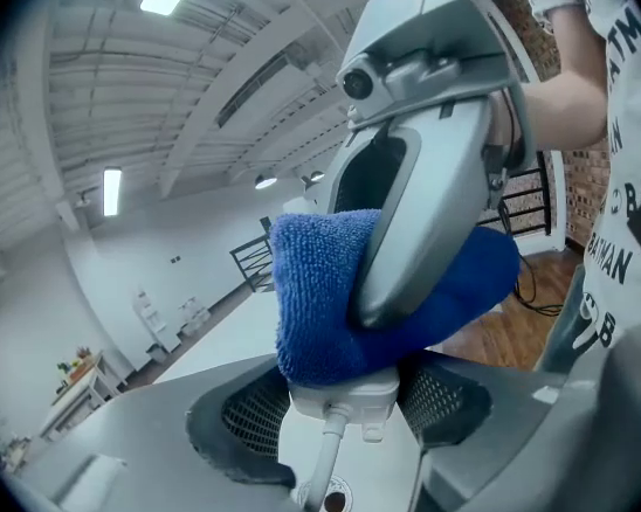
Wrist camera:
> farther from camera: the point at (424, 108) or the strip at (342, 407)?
point at (424, 108)
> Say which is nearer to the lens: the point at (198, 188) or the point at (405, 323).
point at (405, 323)
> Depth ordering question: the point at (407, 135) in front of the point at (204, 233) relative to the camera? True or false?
True
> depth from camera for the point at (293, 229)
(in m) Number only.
0.070
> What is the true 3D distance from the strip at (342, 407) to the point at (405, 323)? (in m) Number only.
0.052
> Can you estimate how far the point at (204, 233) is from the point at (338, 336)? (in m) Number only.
4.399
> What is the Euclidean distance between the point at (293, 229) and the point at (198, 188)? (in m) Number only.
4.741
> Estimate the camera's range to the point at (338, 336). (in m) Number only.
0.077
